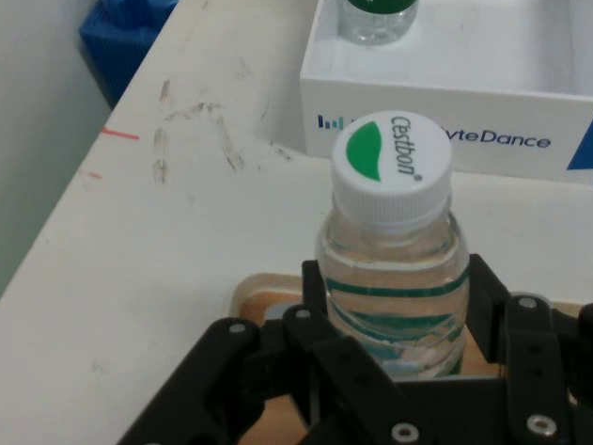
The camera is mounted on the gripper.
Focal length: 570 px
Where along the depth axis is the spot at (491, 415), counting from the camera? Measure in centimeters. 10.7 cm
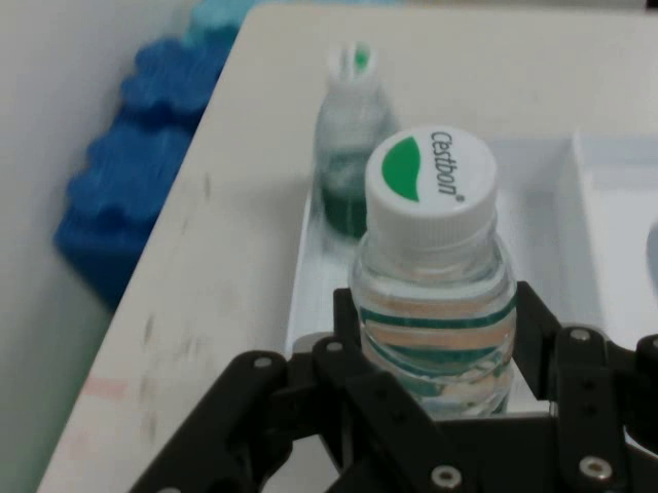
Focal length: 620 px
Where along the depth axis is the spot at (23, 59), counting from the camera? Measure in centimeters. 57.8 cm
